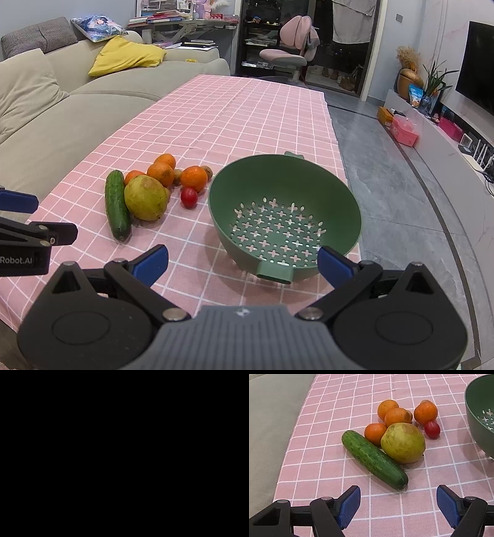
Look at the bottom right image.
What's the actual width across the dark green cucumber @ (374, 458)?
Roughly 0.035 m
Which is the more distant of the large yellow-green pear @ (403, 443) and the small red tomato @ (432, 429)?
The small red tomato
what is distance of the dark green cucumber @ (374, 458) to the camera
Roughly 0.298 m
